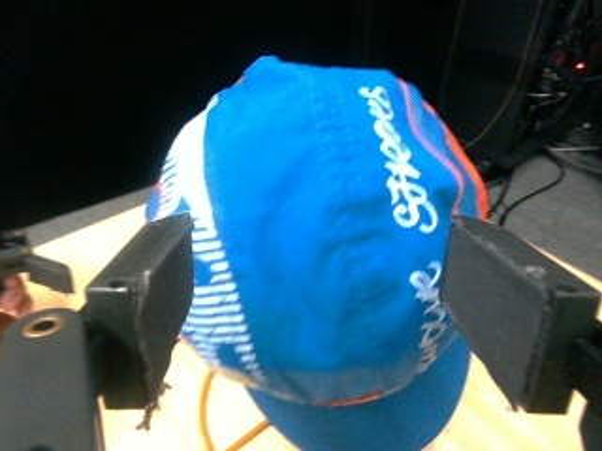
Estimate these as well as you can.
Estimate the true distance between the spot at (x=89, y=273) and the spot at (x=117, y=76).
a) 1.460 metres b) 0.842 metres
b) 0.842 metres
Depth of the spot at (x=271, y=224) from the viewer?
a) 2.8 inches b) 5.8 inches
b) 5.8 inches
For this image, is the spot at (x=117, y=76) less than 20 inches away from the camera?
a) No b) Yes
a) No
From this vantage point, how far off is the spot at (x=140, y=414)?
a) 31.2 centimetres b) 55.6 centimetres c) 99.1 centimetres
a) 31.2 centimetres
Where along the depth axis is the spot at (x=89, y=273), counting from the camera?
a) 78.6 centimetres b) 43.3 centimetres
b) 43.3 centimetres
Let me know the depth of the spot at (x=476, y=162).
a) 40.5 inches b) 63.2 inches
b) 63.2 inches
